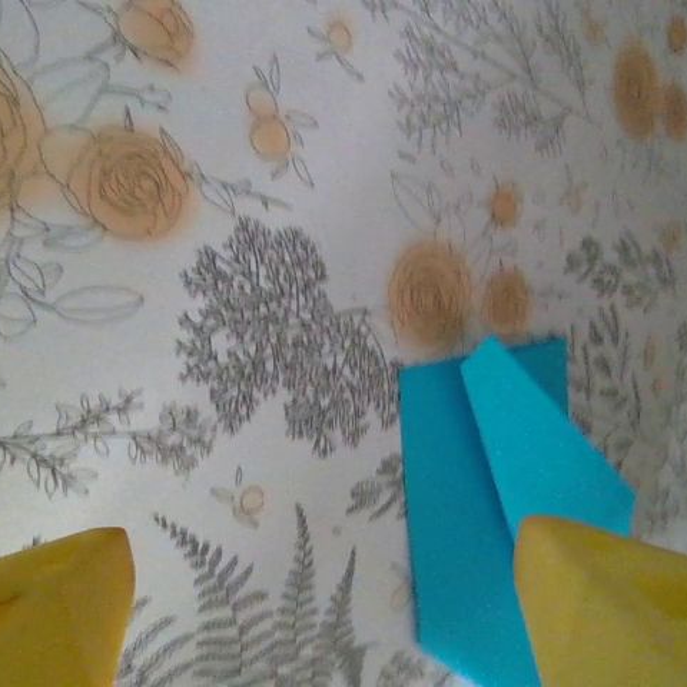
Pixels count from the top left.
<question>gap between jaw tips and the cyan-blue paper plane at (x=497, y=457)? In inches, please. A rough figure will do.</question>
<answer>5 inches.</answer>
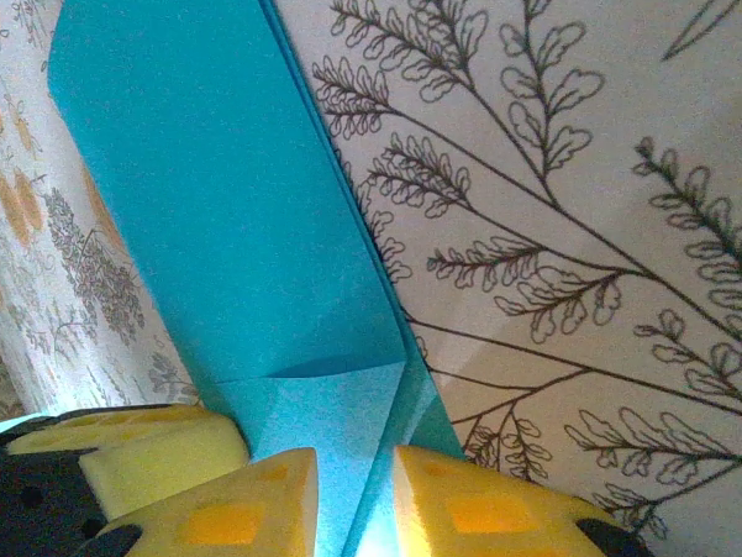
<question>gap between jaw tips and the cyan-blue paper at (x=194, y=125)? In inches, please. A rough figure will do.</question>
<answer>3 inches.</answer>
